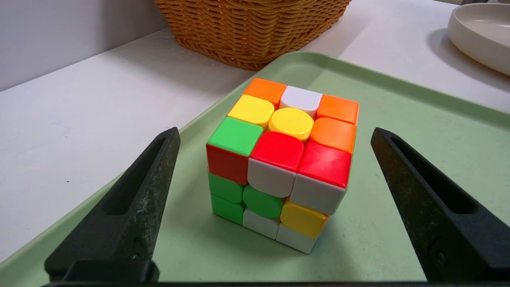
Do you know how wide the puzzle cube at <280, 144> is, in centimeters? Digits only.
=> 5.6
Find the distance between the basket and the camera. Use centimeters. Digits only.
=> 22.5
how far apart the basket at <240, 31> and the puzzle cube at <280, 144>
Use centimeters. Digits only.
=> 15.8
